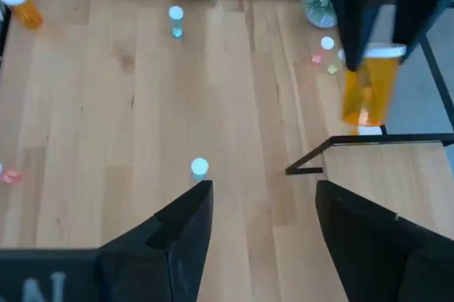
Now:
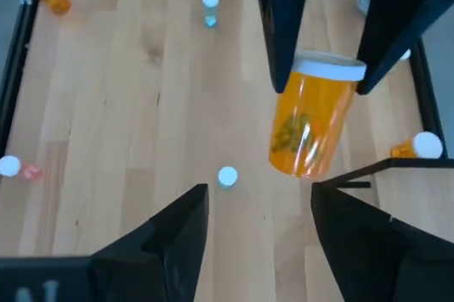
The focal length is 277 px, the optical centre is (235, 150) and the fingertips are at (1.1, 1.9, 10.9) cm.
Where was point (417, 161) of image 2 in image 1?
[356, 138]
